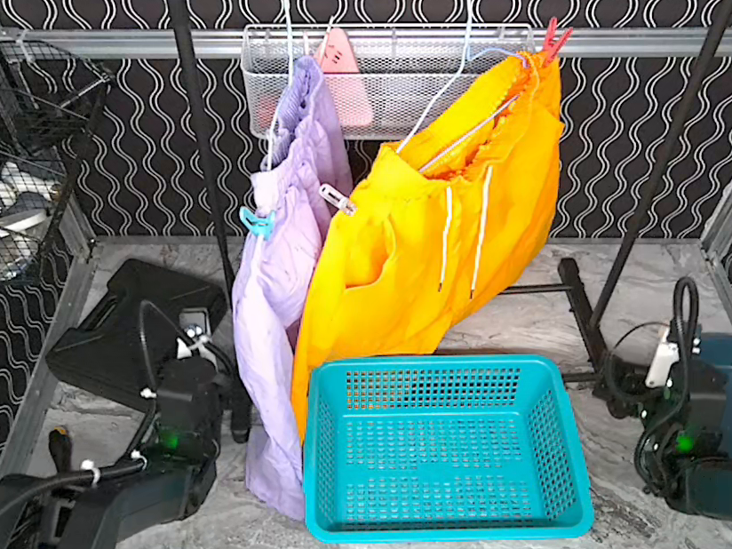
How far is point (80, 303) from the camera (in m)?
1.16
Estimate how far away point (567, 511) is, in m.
0.85
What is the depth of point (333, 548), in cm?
88.3
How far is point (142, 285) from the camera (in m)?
1.07
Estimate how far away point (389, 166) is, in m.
0.66
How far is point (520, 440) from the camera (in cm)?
97.4
